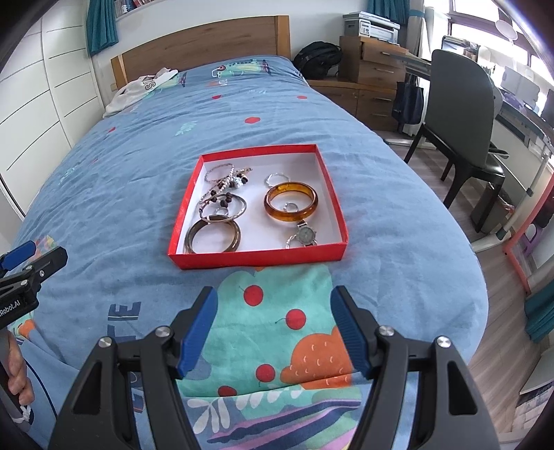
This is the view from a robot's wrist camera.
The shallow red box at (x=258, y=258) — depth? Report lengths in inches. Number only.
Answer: 9
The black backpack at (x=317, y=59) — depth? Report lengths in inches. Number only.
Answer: 46
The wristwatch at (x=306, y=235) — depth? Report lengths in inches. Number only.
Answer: 10
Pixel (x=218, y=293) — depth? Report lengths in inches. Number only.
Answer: 9
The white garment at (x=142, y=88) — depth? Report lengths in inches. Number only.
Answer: 39
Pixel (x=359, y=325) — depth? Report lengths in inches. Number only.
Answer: 3
